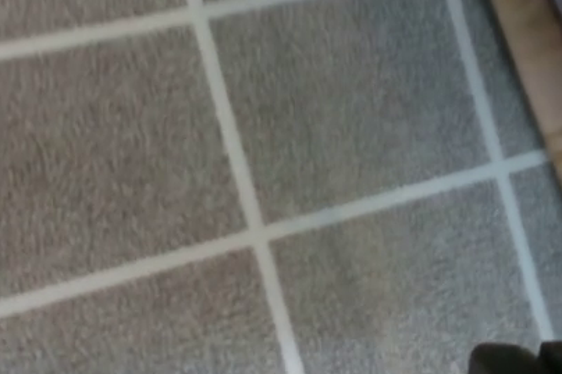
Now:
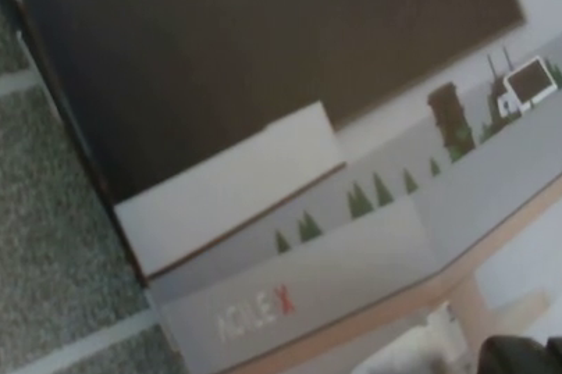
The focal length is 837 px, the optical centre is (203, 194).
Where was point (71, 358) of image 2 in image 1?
out of view
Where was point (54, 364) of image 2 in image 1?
out of view
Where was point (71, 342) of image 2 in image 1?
out of view
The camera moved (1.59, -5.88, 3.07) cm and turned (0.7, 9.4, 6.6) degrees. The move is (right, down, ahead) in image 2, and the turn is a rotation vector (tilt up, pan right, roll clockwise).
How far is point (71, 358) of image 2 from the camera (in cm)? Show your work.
Same point in image 1: out of view, so can't triangulate
Depth by eye ≈ 11.6 cm
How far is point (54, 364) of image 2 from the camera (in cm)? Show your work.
Same point in image 1: out of view, so can't triangulate
Depth by eye ≈ 11.5 cm
